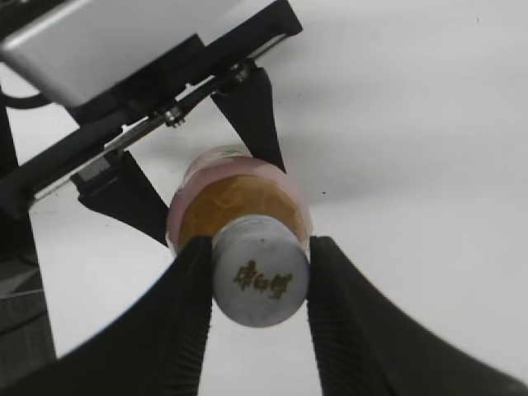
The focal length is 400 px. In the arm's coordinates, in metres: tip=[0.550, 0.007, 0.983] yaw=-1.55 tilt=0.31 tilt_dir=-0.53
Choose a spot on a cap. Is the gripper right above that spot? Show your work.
Cap: pixel (260, 280)
Spot straight below the gripper: (262, 267)
Gap right in the picture ≈ -0.003 m
Gap up in the picture ≈ 0.000 m
Picture right, in the arm's axes = (cos(yaw), sin(yaw)) = (cos(-1.55), sin(-1.55)) = (0.021, -1.000)
Picture up, in the arm's axes = (-sin(yaw), cos(yaw)) = (1.000, 0.021)
Move = gap right * picture right + gap up * picture up = -0.003 * (0.021, -1.000) + 0.000 * (1.000, 0.021) = (0.000, 0.003) m
Goal = tip + move = (0.550, 0.007) + (0.000, 0.003) = (0.550, 0.010) m
Distance to move = sqrt(0.000^2 + 0.003^2) = 0.003 m
Lined up (within 0.02 m)? 0.003 < 0.02, so yes
